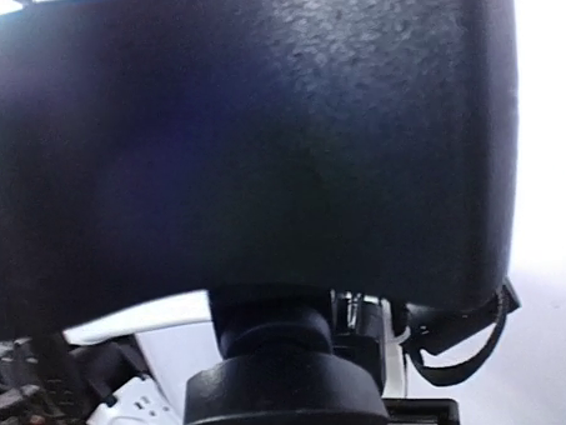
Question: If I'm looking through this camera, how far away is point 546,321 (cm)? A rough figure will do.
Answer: Around 43 cm.

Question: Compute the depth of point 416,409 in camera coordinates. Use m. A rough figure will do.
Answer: Around 0.16 m.

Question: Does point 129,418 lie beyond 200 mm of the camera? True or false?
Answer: True.

